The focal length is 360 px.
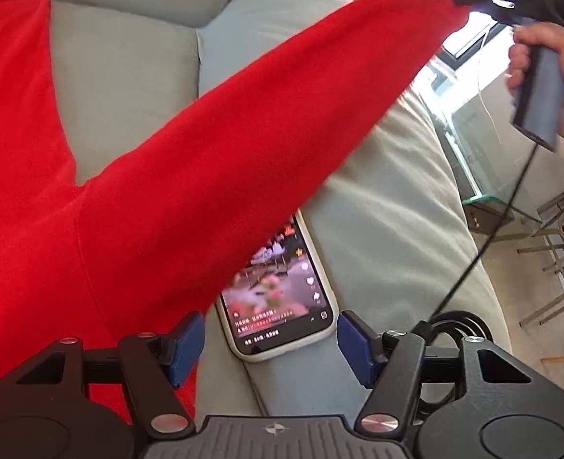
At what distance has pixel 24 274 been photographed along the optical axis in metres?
0.168

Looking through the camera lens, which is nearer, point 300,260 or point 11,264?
point 11,264

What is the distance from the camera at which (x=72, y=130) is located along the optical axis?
9.89 inches

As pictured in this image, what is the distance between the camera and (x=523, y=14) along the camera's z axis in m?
0.196

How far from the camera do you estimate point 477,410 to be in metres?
0.059

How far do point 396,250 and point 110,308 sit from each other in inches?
8.66

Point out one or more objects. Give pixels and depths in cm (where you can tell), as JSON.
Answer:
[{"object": "grey sofa", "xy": [128, 86], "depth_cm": 31.3}, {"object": "black cable", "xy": [483, 250]}]

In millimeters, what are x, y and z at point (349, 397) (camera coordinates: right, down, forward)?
(48, 120, 232)

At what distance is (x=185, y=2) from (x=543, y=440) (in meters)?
0.534

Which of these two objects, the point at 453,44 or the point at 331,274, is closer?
the point at 331,274

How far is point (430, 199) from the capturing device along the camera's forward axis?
0.332 metres

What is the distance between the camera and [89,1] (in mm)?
345

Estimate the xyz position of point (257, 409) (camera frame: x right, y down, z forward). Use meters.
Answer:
(-0.017, 0.127, 0.230)

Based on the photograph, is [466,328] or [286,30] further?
[286,30]

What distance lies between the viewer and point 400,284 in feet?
0.890

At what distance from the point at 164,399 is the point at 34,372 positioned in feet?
0.130

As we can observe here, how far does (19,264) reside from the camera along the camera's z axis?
169 mm

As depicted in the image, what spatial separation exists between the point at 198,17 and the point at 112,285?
40.3cm
